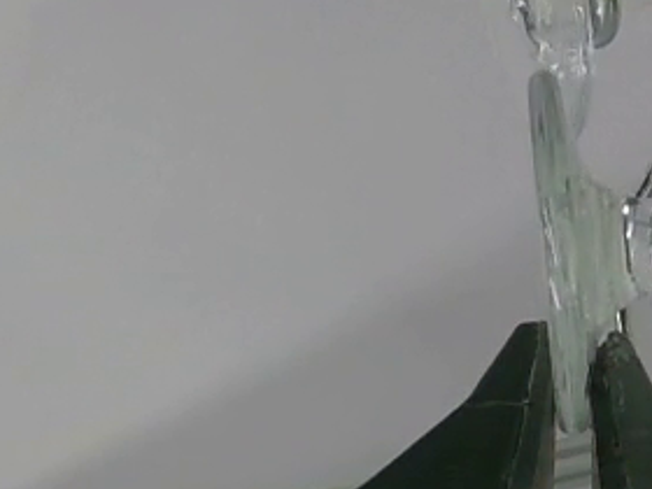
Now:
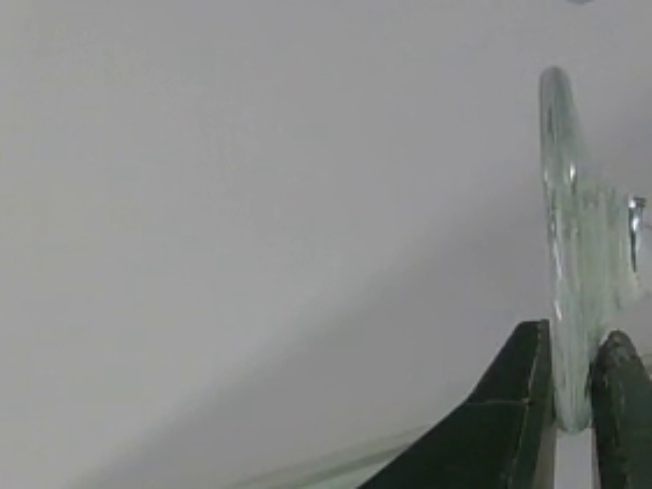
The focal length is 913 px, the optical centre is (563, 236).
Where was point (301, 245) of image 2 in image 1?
[250, 302]
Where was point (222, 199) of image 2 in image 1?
[182, 250]
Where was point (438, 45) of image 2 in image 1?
[406, 132]
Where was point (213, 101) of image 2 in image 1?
[189, 158]
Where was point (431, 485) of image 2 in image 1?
on the gripper
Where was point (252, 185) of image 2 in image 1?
[213, 240]
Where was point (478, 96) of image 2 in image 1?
[436, 182]
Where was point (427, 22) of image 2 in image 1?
[399, 110]
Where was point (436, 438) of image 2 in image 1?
on the gripper
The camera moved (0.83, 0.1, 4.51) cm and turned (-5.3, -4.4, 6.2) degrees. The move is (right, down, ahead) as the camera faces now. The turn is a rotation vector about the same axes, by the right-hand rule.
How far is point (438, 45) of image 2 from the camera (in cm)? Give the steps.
Match in image 1: (406, 132)
Lens distortion: small
With the camera's turn undone = (406, 132) rotated by (5.3, 4.4, -6.2) degrees = (461, 61)
Parallax in x = 461 - 438 = 23 px
Pixels from centre = 461 - 563 = -102 px
Depth = (focal length · move right - pixels from centre · move ahead) / parallax = (913 · 0.83 - (-102) · 4.51) / 23 = (757.79 - (-460.02)) / 23 = 1217.81 / 23 = 52.9 cm
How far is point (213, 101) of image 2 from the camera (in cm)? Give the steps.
Match in image 1: (189, 158)
Lens distortion: small
With the camera's turn undone = (189, 158) rotated by (5.3, 4.4, -6.2) degrees = (255, 112)
Parallax in x = 255 - 213 = 42 px
Pixels from centre = 255 - 563 = -308 px
Depth = (focal length · move right - pixels from centre · move ahead) / parallax = (913 · 0.83 - (-308) · 4.51) / 42 = (757.79 - (-1389.08)) / 42 = 2146.87 / 42 = 51.1 cm
